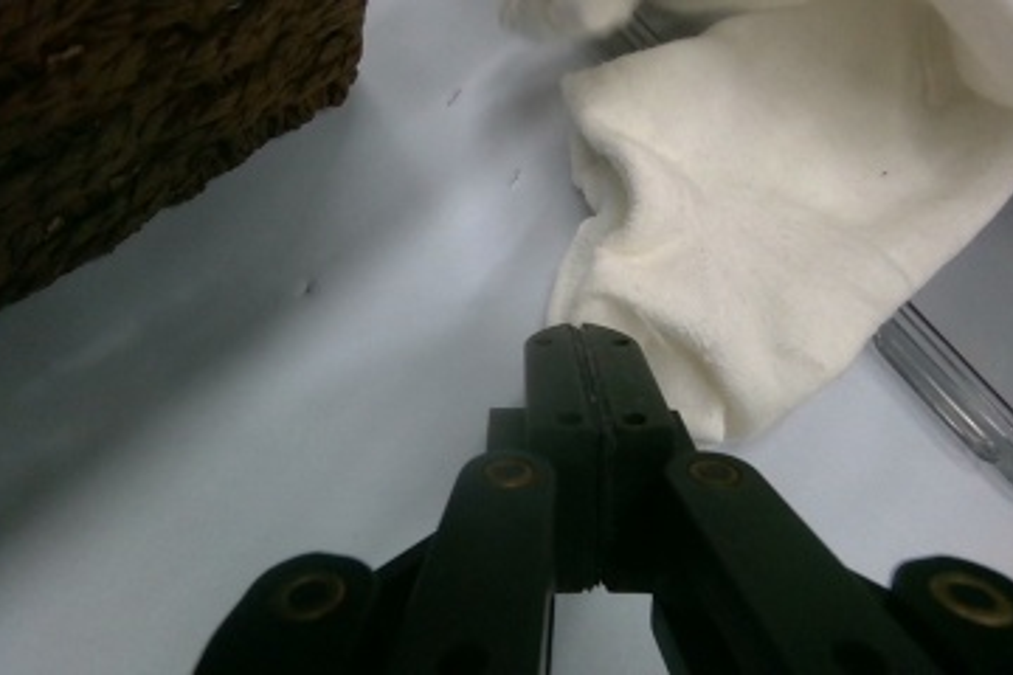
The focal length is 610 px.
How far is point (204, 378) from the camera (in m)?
0.103
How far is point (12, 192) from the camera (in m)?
0.079
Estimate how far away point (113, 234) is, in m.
0.096
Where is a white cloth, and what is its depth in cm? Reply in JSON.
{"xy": [797, 164], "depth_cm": 12.1}
